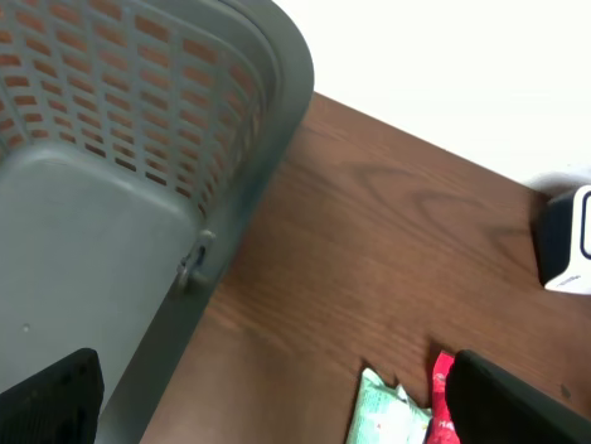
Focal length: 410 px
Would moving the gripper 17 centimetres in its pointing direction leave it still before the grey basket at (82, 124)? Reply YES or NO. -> YES
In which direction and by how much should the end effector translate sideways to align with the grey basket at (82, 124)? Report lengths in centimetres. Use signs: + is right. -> -19.2
